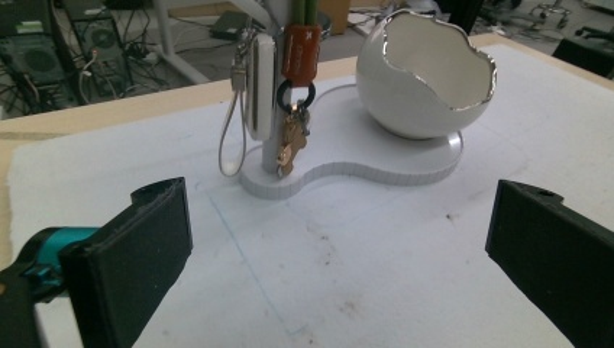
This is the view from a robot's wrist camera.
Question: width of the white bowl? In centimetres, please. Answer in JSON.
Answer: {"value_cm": 12.6}

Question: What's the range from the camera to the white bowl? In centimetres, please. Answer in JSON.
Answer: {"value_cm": 27.9}

